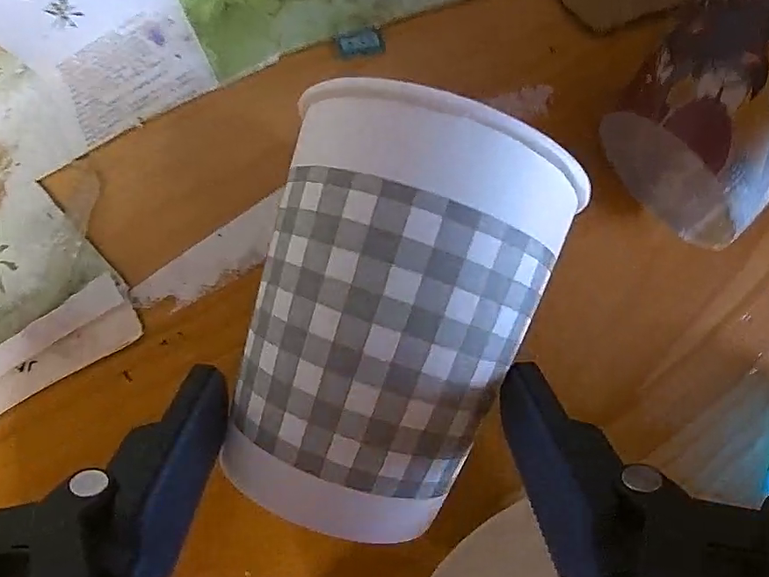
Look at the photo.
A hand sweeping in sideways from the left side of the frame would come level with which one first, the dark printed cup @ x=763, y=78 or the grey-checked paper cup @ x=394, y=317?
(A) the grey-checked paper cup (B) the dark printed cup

A

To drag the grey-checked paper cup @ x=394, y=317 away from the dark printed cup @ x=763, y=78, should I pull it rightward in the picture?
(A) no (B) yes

A

